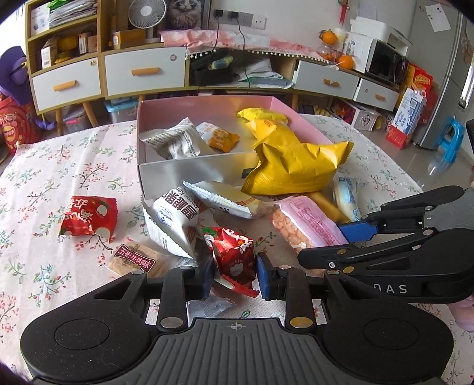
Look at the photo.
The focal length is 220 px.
- Suppose the grey-white packet at <174, 142> and the red snack packet at <234, 258> were aligned directly in front of the lens, one behind the other. Which would hide the other, the grey-white packet at <174, 142> or the red snack packet at <234, 258>?
A. the red snack packet B. the grey-white packet
- A. the red snack packet
- Would choosing the orange packet at <221, 139> be an error if the request was for whichever of the orange packet at <221, 139> and the brown-labelled biscuit is further right in the image?
A. no B. yes
- A. no
- If the picture were flipped upside down, would the grey-white packet at <174, 142> be below the brown-labelled biscuit?
A. yes B. no
- A. yes
- To remove the brown-labelled biscuit from the shot by discarding one half, right or left, which half goes?
A. right B. left
- B. left
